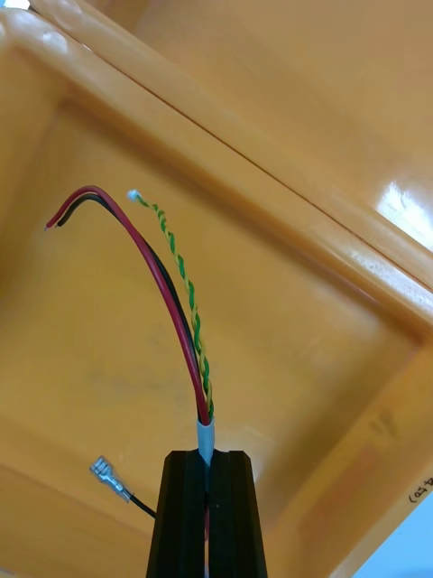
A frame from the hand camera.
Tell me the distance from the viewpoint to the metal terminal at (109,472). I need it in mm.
283
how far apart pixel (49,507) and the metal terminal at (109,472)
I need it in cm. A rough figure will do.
5
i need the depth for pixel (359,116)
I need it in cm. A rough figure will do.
23
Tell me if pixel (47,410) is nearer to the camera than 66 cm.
yes
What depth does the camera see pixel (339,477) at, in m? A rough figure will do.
0.27
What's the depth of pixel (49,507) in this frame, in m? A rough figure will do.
0.28
